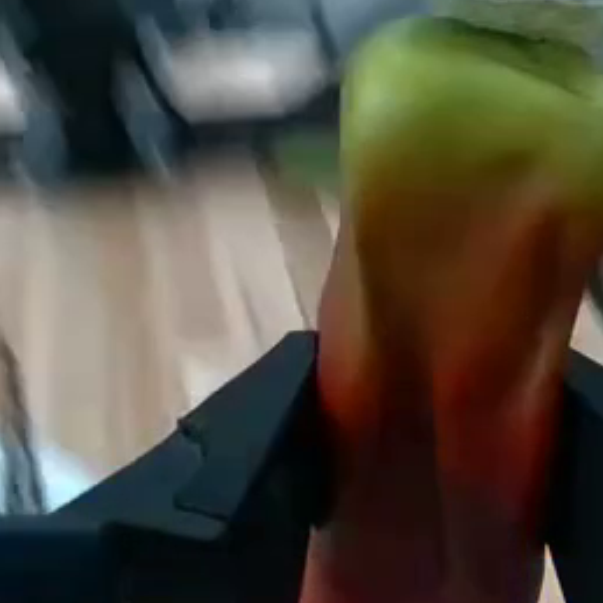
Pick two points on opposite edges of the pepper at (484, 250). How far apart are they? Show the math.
Real size ≈ 2.8 cm
Endpoints: (338, 235), (598, 263)
Apparent size = sqrt((598 - 338)^2 + (263 - 235)^2) = 262 px
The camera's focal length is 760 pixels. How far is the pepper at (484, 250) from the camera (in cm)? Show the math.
Distance from the camera = focal length * real size / apparent size = 760 * 2.8 / 262 = 8.1 cm
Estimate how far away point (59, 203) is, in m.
0.597
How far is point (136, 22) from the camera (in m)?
0.550
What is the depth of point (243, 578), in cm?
6.1
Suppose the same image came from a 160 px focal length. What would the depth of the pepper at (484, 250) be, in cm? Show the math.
Distance from the camera = focal length * real size / apparent size = 160 * 2.8 / 262 = 1.7 cm
